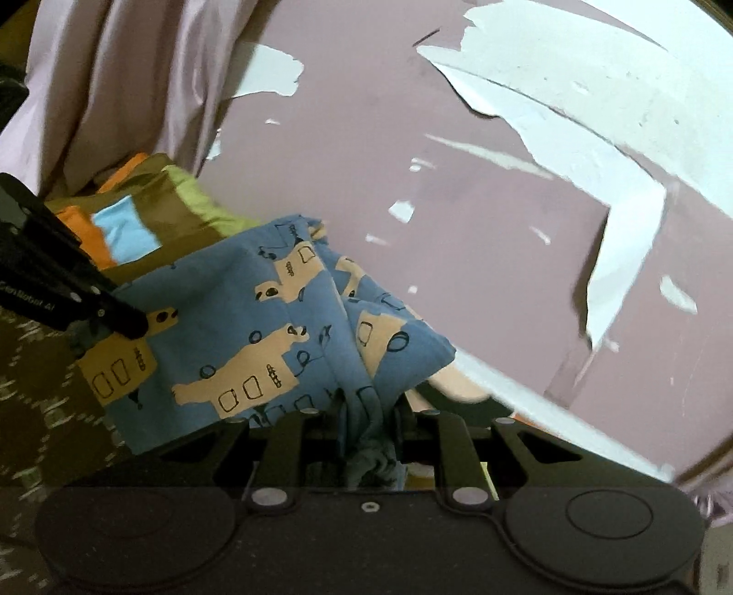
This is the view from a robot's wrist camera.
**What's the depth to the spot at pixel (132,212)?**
The spot at pixel (132,212) sits about 0.366m away.

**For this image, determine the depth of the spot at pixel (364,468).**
It's roughly 0.116m from the lens.

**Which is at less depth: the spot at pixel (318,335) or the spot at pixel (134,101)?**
It looks like the spot at pixel (318,335) is nearer.

